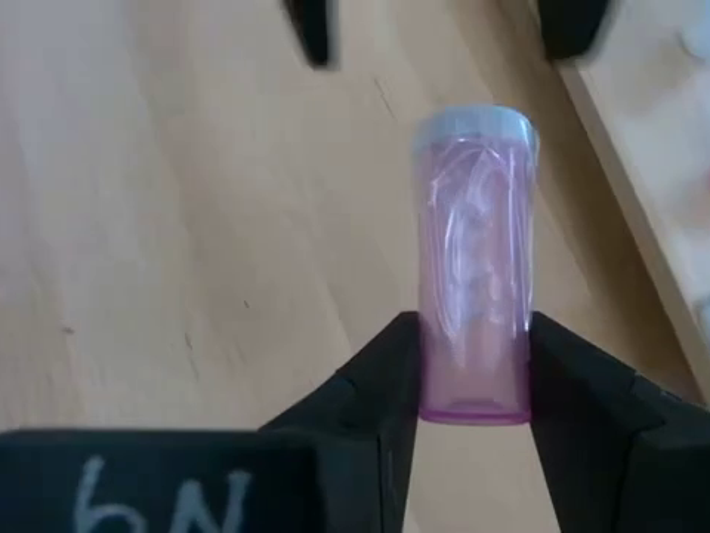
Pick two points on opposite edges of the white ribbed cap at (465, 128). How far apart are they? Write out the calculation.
Real size: about 2.4 cm
Edges: (419, 128), (533, 128)
Size in pixels = 533 - 419 = 114 px
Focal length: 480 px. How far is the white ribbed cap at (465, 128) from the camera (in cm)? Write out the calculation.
Distance = focal length * real size / size in pixels = 480 * 2.4 / 114 = 10.1 cm
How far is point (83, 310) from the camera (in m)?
0.17
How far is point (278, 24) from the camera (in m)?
0.26
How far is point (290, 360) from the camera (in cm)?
18.9
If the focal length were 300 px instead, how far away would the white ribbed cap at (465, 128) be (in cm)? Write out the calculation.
Distance = focal length * real size / size in pixels = 300 * 2.4 / 114 = 6.3 cm
